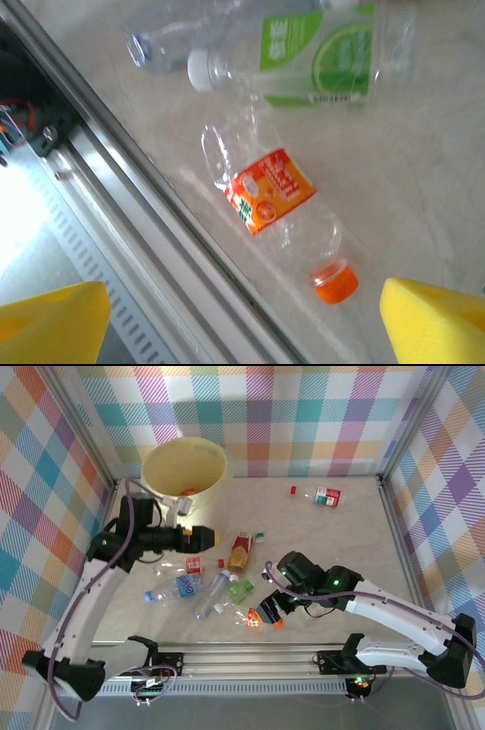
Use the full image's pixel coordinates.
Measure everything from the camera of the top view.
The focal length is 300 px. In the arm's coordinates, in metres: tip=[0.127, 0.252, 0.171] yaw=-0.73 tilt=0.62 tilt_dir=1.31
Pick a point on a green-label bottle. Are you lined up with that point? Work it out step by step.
Green-label bottle: pixel (318, 54)
Spot straight below the gripper: (303, 240)
Offset right in the image ≈ 0.020 m
Offset up in the image ≈ 0.126 m
Image right, in the arm's axes = (cos(yaw), sin(yaw)) = (cos(-0.73), sin(-0.73)) = (0.745, -0.667)
Image up, in the arm's axes = (-sin(yaw), cos(yaw)) = (0.667, 0.745)
Move = offset right × image right + offset up × image up = 0.020 × (0.745, -0.667) + 0.126 × (0.667, 0.745) = (0.099, 0.081) m
Target = tip + move = (0.127, 0.252) + (0.099, 0.081) = (0.226, 0.333) m
Distance to move = √(0.099² + 0.081²) = 0.128 m
Lined up (within 0.02 m)? 0.128 ≥ 0.02, so no
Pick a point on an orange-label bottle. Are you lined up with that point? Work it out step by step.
Orange-label bottle: pixel (276, 215)
Spot straight below the gripper: (303, 240)
Offset right in the image ≈ -0.011 m
Offset up in the image ≈ 0.023 m
Image right, in the arm's axes = (cos(yaw), sin(yaw)) = (cos(-0.73), sin(-0.73)) = (0.745, -0.667)
Image up, in the arm's axes = (-sin(yaw), cos(yaw)) = (0.667, 0.745)
Move = offset right × image right + offset up × image up = -0.011 × (0.745, -0.667) + 0.023 × (0.667, 0.745) = (0.007, 0.024) m
Target = tip + move = (0.127, 0.252) + (0.007, 0.024) = (0.134, 0.276) m
Distance to move = √(0.007² + 0.024²) = 0.025 m
Lined up (within 0.02 m)? 0.025 ≥ 0.02, so no
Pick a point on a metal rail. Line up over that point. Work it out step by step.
Metal rail: pixel (114, 189)
Spot straight below the gripper: (303, 240)
Offset right in the image ≈ -0.195 m
Offset up in the image ≈ 0.048 m
Image right, in the arm's axes = (cos(yaw), sin(yaw)) = (cos(-0.73), sin(-0.73)) = (0.745, -0.667)
Image up, in the arm's axes = (-sin(yaw), cos(yaw)) = (0.667, 0.745)
Move = offset right × image right + offset up × image up = -0.195 × (0.745, -0.667) + 0.048 × (0.667, 0.745) = (-0.113, 0.166) m
Target = tip + move = (0.127, 0.252) + (-0.113, 0.166) = (0.014, 0.418) m
Distance to move = √((-0.113)² + 0.166²) = 0.201 m
Already lined up (within 0.02 m)? 0.201 ≥ 0.02, so no
